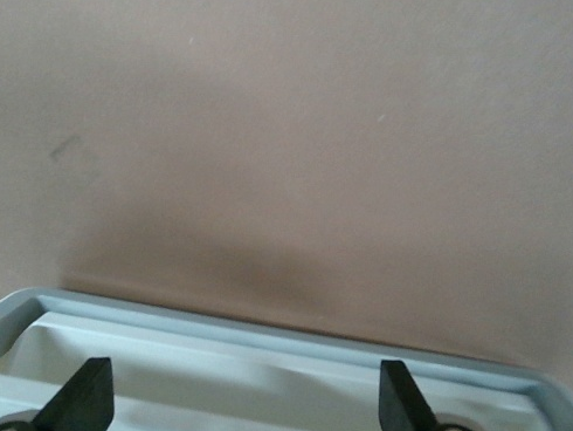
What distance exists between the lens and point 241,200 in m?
0.224

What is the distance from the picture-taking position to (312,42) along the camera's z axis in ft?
0.661

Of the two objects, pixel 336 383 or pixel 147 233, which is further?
pixel 147 233

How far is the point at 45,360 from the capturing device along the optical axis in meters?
0.217

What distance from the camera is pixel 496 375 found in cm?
22.1

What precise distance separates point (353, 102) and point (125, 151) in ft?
0.371

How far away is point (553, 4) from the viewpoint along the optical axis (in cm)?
18.9

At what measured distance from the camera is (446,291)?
0.747 feet

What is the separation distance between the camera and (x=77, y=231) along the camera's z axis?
237 millimetres

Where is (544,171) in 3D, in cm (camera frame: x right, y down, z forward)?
(11.7, -2.0, 20.7)

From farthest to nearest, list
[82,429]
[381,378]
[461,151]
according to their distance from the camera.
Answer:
[461,151] → [381,378] → [82,429]

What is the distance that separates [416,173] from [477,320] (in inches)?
3.24

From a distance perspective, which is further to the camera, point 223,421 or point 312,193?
point 312,193

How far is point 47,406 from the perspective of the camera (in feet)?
0.381

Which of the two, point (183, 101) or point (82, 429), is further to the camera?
point (183, 101)

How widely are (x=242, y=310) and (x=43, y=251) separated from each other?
0.370 feet

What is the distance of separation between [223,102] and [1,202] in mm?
133

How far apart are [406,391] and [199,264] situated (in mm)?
135

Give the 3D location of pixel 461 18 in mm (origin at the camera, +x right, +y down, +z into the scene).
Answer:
(74, -84, 194)

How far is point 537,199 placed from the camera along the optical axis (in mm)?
211

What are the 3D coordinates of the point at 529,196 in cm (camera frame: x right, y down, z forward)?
(11.2, -0.9, 21.1)

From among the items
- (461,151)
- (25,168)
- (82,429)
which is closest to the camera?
(82,429)

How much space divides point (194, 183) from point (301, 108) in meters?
0.064
